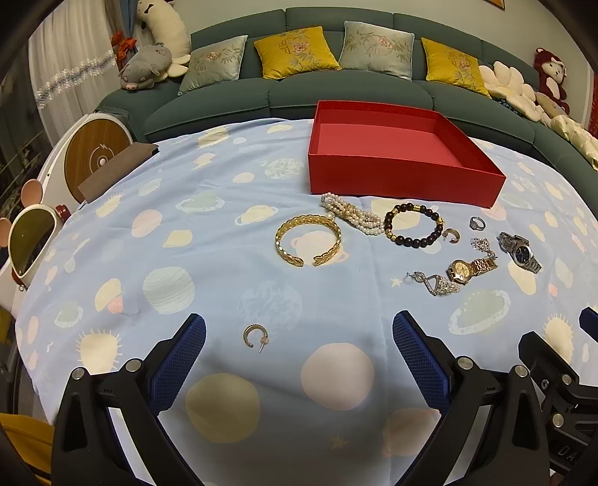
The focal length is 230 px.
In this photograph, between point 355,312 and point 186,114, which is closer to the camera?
point 355,312

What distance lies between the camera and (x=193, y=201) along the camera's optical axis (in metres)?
0.27

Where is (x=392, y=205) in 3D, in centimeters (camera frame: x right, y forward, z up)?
(9.7, 22.8, 4.8)

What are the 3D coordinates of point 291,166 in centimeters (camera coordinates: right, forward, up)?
(-1.1, 29.6, 11.4)

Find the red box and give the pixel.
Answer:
(396, 175)

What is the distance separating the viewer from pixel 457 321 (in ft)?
0.47

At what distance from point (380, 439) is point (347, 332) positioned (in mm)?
80

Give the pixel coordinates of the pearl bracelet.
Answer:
(351, 215)

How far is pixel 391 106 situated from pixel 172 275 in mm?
434

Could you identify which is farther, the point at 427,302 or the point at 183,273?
the point at 183,273

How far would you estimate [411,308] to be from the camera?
0.16 metres

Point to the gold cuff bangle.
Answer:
(308,239)

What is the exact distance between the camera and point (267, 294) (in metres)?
0.18

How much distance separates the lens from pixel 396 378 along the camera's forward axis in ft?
0.41

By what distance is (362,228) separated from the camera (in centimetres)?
21.0

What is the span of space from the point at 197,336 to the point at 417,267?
6.79 inches

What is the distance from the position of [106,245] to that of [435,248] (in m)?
0.39

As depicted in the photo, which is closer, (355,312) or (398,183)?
(355,312)

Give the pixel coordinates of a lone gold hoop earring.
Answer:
[254,337]

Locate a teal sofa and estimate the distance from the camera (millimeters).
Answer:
(336, 93), 766 millimeters

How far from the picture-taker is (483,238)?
19.0 centimetres

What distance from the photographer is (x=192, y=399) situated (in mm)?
124

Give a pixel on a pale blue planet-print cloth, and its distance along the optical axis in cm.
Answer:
(224, 209), 24.9 cm
